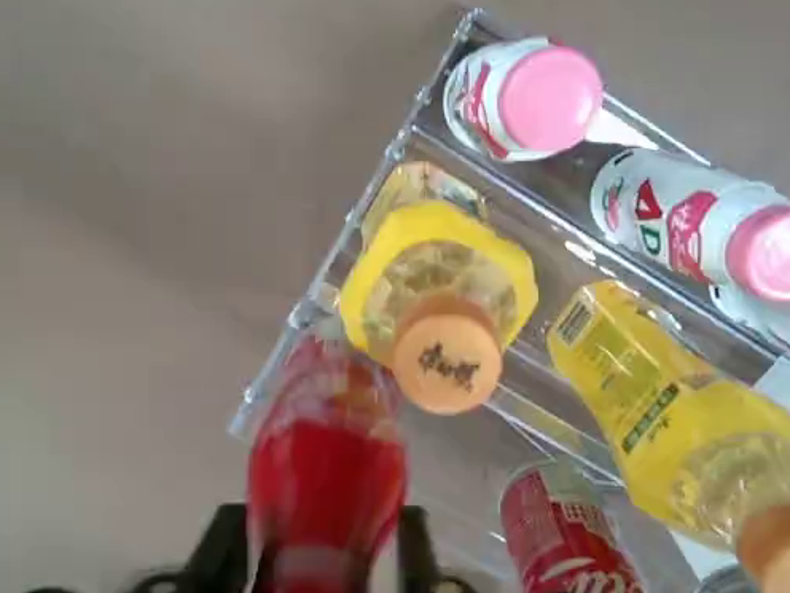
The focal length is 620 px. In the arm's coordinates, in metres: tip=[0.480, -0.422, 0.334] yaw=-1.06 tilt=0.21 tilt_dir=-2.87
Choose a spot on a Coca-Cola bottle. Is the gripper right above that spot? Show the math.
Coca-Cola bottle: pixel (324, 494)
Going straight down, the gripper lands at: (323, 536)
Gap right in the picture ≈ 0.001 m
Gap up in the picture ≈ 0.017 m
Picture right, in the arm's axes = (cos(yaw), sin(yaw)) = (cos(-1.06), sin(-1.06)) = (0.489, -0.872)
Picture up, in the arm's axes = (-sin(yaw), cos(yaw)) = (0.872, 0.489)
Move = gap right × picture right + gap up × picture up = 0.001 × (0.489, -0.872) + 0.017 × (0.872, 0.489) = (0.015, 0.007) m
New position = tip + move = (0.480, -0.422) + (0.015, 0.007) = (0.495, -0.415) m
Length of the move = √(0.015² + 0.007²) = 0.017 m
Lined up (within 0.02 m)? 0.017 < 0.02, so yes
